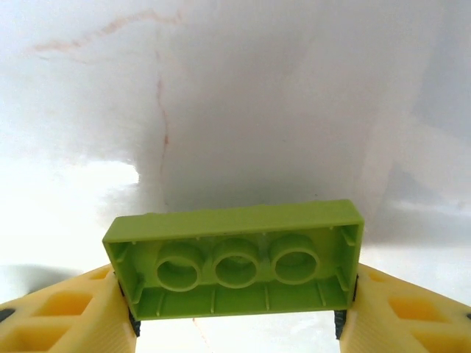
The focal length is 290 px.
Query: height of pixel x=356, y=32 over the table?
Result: 0.0 centimetres.
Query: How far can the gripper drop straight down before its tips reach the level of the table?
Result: 1.6 centimetres.
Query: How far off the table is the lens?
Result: 8.6 centimetres.
